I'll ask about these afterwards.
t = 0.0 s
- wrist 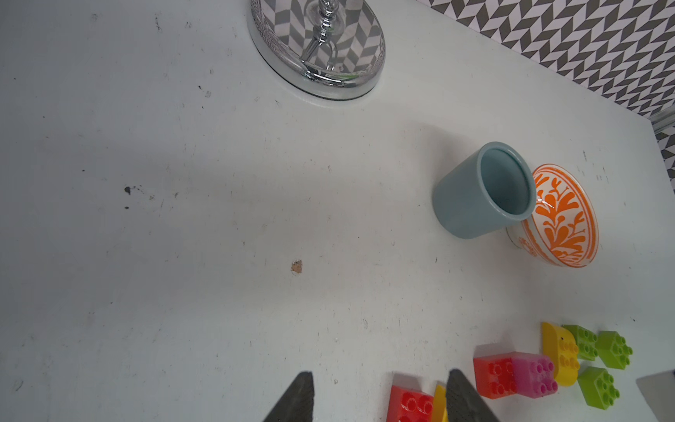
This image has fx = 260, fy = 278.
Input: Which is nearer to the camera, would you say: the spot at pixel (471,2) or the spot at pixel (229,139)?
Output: the spot at pixel (229,139)
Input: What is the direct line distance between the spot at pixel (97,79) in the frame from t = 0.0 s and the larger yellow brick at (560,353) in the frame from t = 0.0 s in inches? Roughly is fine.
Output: about 20 in
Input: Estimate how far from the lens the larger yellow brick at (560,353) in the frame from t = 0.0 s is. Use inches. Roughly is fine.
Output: about 10 in
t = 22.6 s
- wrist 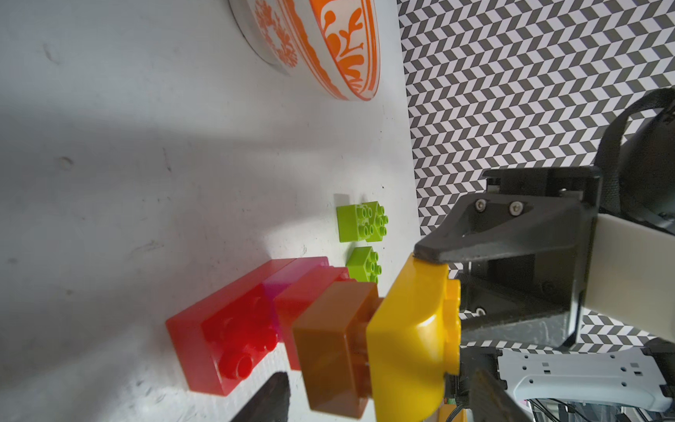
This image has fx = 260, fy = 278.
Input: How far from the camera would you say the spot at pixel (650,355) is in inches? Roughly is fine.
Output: about 11 in
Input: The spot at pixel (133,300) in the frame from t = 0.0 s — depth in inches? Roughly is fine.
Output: about 8 in
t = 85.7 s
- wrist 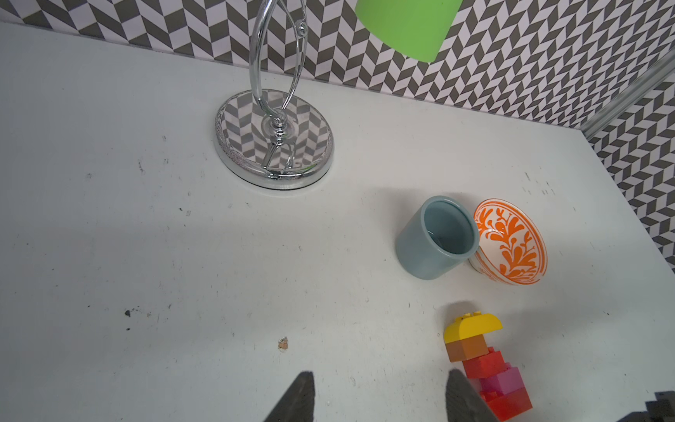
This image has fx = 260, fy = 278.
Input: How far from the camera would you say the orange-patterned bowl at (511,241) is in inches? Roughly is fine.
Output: about 14 in
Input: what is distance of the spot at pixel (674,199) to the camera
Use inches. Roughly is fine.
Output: about 20 in
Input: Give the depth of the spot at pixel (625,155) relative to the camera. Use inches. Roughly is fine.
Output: about 24 in
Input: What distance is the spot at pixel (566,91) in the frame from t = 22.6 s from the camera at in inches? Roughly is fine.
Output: about 21 in
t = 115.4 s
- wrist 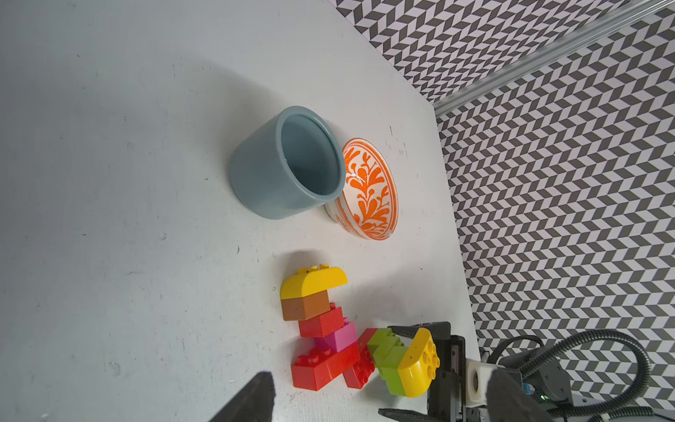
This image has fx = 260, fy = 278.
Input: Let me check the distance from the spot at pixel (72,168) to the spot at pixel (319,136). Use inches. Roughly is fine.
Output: about 6 in
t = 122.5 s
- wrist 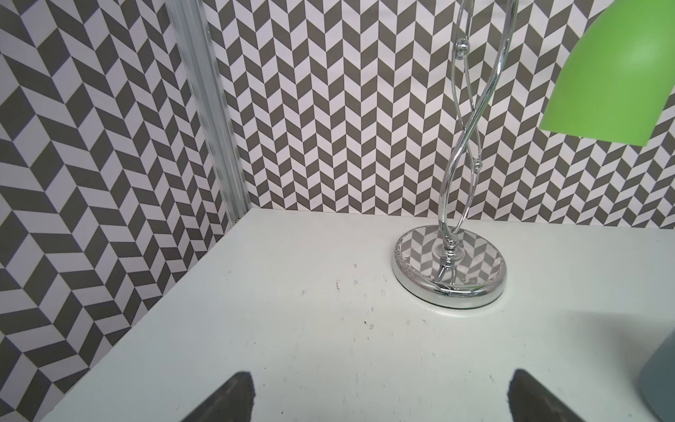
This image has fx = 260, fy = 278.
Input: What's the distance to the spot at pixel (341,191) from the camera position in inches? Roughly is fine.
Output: about 19 in
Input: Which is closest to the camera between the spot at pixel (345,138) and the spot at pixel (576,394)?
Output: the spot at pixel (576,394)
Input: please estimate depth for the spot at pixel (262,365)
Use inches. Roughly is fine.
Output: about 9 in
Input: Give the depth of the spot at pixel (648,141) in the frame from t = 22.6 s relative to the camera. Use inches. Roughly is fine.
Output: about 6 in
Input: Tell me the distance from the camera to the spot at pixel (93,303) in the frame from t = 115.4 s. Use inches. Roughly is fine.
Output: about 7 in
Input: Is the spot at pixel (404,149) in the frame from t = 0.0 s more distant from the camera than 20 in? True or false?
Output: false
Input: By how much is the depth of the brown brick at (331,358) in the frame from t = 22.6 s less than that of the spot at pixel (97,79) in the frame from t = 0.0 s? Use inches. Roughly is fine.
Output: 6 in
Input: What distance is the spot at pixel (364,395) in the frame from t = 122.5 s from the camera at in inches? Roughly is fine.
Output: about 8 in
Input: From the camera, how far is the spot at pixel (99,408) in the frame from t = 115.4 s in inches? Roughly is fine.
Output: about 6 in
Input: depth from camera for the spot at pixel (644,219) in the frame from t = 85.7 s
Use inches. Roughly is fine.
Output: about 22 in
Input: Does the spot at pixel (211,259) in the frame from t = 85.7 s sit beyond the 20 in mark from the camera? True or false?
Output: false
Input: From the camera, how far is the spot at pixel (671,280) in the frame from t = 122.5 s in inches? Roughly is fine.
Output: about 11 in
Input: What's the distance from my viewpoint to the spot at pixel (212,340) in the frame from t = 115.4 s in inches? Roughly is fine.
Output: about 8 in
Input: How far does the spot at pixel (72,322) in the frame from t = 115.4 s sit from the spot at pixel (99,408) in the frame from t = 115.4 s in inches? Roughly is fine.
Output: about 2 in
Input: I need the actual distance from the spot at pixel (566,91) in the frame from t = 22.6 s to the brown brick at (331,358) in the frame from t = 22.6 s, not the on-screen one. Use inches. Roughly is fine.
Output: about 29 in
